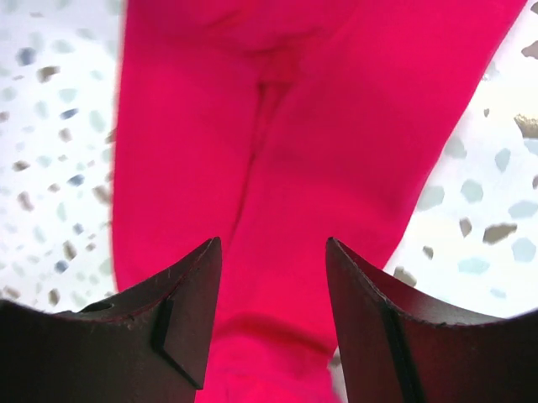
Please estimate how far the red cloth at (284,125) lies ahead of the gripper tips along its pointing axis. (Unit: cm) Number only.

9.9

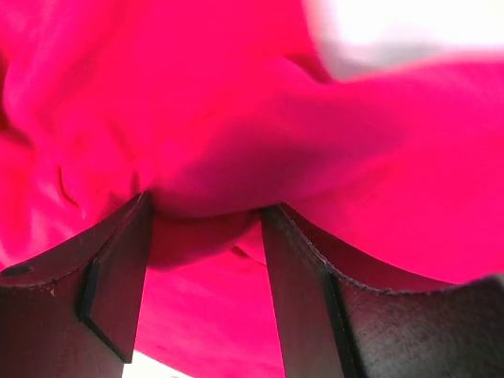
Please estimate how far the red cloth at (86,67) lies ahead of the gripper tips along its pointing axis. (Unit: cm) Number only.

2.6

